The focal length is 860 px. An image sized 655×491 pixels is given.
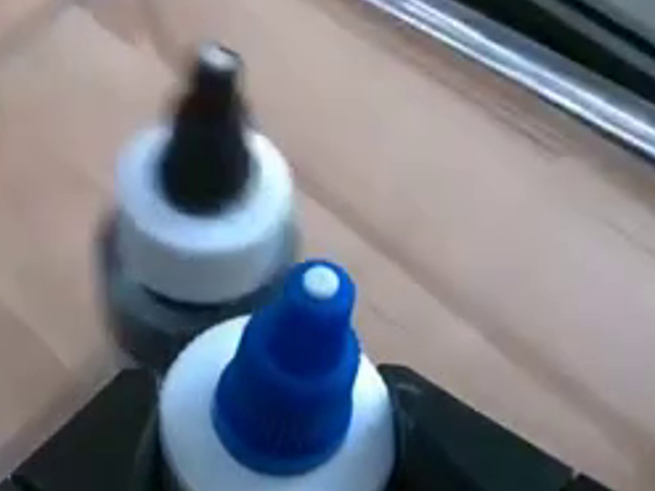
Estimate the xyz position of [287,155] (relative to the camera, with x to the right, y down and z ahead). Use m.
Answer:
(-0.013, -0.027, 0.261)

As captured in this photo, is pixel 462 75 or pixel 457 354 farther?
pixel 462 75

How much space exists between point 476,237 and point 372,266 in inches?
1.30

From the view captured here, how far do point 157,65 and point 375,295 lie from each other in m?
0.104

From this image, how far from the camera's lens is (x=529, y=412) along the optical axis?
0.752 feet

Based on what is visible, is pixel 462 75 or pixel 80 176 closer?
pixel 80 176

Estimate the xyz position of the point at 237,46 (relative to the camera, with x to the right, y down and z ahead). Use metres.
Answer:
(-0.031, -0.065, 0.282)

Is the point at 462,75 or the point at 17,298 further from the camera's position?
the point at 462,75

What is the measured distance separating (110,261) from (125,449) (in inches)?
2.59

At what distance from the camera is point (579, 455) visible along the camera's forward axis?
22.5 centimetres

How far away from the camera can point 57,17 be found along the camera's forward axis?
277 millimetres

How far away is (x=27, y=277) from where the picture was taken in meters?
0.224

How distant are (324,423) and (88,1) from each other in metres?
0.236

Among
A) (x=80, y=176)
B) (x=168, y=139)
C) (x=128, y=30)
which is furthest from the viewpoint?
(x=128, y=30)

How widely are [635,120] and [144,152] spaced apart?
206 millimetres

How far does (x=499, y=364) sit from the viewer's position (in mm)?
235

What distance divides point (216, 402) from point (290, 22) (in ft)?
0.726

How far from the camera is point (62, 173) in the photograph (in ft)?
0.798

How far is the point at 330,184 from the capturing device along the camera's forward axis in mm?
258

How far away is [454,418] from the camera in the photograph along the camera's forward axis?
0.296 feet

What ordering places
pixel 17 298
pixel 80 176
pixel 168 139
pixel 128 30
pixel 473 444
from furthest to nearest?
pixel 128 30 → pixel 80 176 → pixel 17 298 → pixel 168 139 → pixel 473 444

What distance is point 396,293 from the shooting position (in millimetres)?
241

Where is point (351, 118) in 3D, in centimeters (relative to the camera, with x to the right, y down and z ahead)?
(0.6, -4.0, 27.3)
